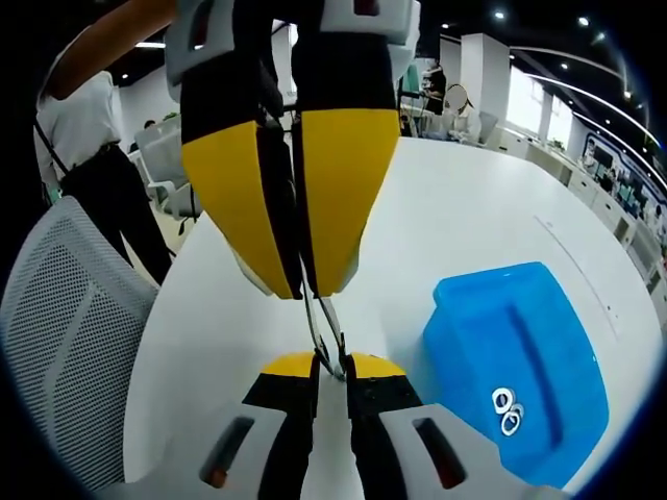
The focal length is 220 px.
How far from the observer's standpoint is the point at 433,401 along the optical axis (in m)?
0.11

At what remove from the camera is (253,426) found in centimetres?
4.7

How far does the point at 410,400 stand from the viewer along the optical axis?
0.205 ft

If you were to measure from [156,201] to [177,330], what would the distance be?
130.9cm

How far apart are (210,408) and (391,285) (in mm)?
173

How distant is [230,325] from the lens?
0.15 metres

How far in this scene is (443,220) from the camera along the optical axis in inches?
10.14

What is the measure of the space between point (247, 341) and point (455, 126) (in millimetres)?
2433

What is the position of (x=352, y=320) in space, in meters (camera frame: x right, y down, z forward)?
(0.013, 0.049, 0.160)

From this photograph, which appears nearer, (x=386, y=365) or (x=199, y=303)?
(x=386, y=365)

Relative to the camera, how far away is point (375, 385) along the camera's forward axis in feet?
0.24

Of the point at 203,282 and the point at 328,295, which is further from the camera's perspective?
the point at 203,282

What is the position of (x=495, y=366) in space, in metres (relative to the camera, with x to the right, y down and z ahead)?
(0.120, 0.084, 0.117)

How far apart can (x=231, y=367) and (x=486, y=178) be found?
1.784 feet

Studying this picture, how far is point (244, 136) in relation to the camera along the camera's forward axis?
1.57 inches

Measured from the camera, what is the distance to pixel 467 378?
8.3cm

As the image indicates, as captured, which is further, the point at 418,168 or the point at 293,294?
the point at 418,168
